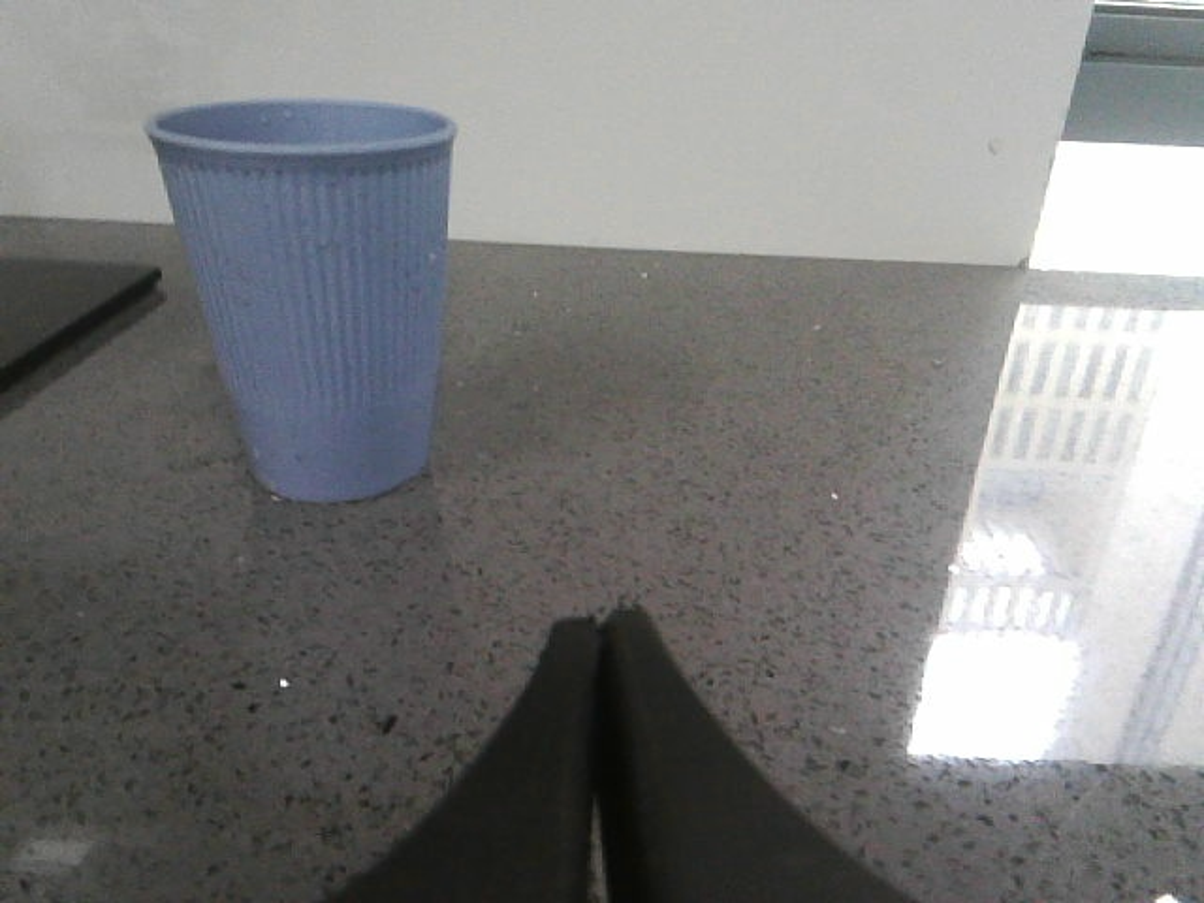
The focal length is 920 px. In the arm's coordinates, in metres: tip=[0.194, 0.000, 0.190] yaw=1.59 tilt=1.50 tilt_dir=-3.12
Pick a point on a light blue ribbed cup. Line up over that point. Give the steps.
Light blue ribbed cup: pixel (316, 294)
Spot straight below the gripper: below the image
Offset right in the image: about -0.075 m
Offset up in the image: about 0.144 m
Image right, in the arm's axes = (cos(yaw), sin(yaw)) = (cos(1.59), sin(1.59)) = (-0.019, 1.000)
Image up, in the arm's axes = (-sin(yaw), cos(yaw)) = (-1.000, -0.019)
Move = offset right * image right + offset up * image up = -0.075 * (-0.019, 1.000) + 0.144 * (-1.000, -0.019) = (-0.143, -0.078) m
Goal = tip + move = (0.194, 0.000) + (-0.143, -0.078) = (0.051, -0.078) m
Length of the move = sqrt((-0.143)^2 + (-0.078)^2) = 0.163 m
Lined up before the move (within 0.02 m)? 0.163 >= 0.02, so no
